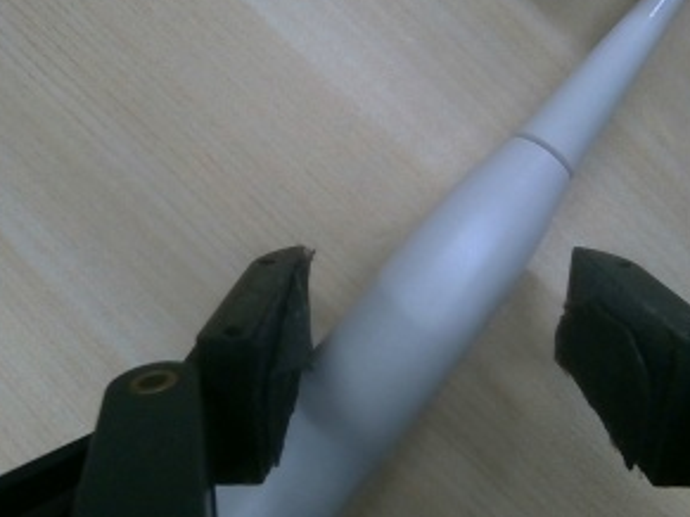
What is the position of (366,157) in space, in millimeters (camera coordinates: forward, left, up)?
(126, -6, 25)

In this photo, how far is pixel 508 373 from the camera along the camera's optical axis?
0.119m

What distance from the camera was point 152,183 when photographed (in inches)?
5.11

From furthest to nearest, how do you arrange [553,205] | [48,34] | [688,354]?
1. [48,34]
2. [553,205]
3. [688,354]

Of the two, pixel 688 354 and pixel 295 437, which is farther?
pixel 295 437

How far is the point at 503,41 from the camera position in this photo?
0.409ft

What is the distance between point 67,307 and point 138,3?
0.078 metres

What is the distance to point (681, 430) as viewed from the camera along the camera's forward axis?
66 mm

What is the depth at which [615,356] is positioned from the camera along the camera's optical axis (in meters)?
0.076

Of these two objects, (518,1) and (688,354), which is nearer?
(688,354)

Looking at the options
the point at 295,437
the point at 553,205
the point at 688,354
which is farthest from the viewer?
the point at 553,205

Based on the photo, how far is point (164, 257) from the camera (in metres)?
0.128

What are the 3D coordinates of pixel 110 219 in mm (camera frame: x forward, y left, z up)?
(130, 56, 10)

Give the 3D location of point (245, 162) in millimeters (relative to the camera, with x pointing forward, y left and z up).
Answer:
(128, 24, 24)

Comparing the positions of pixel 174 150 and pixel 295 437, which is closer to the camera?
pixel 295 437

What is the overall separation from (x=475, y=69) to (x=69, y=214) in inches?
4.15

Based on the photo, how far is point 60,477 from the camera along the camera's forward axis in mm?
65

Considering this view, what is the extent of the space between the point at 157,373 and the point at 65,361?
76 millimetres

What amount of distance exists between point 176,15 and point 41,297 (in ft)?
0.252

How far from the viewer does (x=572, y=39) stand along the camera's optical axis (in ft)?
0.404

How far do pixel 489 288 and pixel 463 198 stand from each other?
21 mm

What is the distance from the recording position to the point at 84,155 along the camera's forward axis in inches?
5.19

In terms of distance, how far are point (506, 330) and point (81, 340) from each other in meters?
0.101
